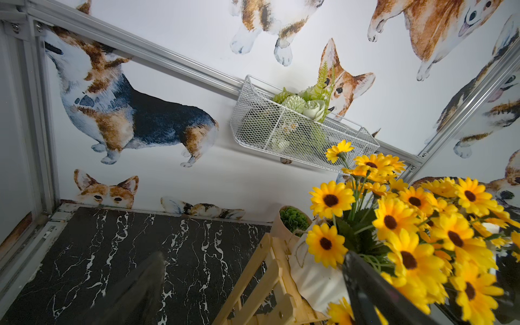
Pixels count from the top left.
Prompt: How much more must the gripper move forward for its fingers to be level with the white pot @ 320,283? Use a full sentence.
Response: Projected onto the approach axis, the distance from the fingertips to the white pot @ 320,283 comes to 6.0cm.

Prompt: lateral/vertical alignment correction for the white pot @ 320,283
Use a full sentence.
Response: To line the gripper up with the white pot @ 320,283, it should move 7.4cm to the right and 12.0cm down.

